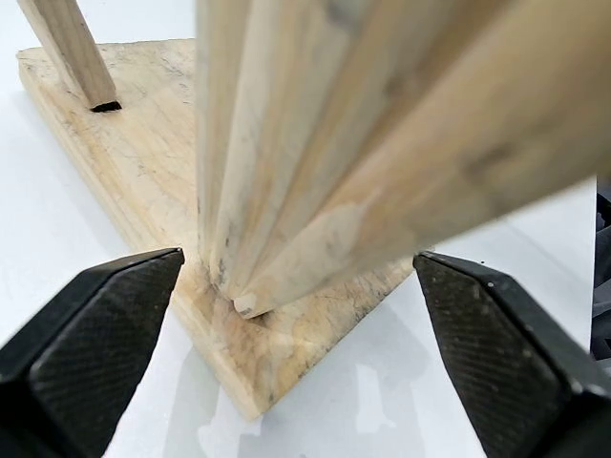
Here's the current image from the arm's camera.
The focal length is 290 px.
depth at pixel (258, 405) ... 0.106 m
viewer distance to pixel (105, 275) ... 0.066 m
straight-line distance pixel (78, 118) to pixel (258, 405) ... 0.167 m
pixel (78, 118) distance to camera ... 0.151 m
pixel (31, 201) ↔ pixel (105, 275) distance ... 0.122 m
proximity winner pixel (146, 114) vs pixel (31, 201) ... pixel (31, 201)
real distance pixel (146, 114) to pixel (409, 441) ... 0.222 m
